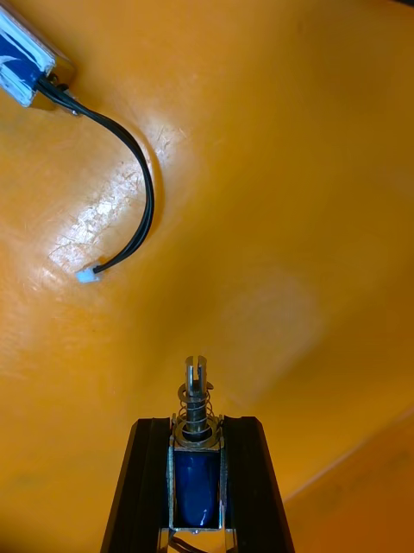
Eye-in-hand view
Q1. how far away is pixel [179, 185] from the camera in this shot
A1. 10.8 centimeters.

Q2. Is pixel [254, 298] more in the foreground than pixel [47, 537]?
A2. Yes.

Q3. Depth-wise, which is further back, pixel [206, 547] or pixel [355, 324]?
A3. Pixel [206, 547].

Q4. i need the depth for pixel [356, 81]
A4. 9.7 centimeters.

